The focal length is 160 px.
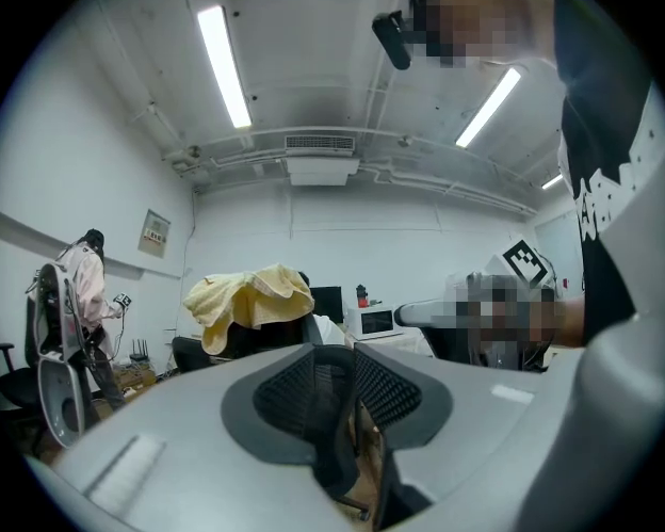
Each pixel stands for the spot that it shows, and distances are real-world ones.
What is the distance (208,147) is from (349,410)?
124.86 inches

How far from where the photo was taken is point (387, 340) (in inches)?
45.33

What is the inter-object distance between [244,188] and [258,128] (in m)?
1.07

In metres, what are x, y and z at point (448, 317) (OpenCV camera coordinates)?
(0.118, 0.053, 0.139)

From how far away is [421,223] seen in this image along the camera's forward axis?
8.574 feet

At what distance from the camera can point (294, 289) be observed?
0.30 metres

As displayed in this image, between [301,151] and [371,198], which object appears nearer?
[301,151]

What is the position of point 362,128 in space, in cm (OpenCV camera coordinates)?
(36.8, -168.1, 158.6)

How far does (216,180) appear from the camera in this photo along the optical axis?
2305mm

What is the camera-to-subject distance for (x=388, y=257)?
7.942 feet

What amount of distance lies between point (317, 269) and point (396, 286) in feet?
4.03

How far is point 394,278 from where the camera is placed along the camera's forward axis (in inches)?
92.62

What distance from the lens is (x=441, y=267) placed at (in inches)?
96.96

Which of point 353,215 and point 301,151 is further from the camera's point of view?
point 353,215

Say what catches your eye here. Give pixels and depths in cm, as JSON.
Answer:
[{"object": "garment", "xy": [249, 295], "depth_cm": 28.7}]

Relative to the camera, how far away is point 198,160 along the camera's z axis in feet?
5.86

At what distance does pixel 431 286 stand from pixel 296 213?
2473 mm

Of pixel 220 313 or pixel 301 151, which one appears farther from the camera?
pixel 301 151
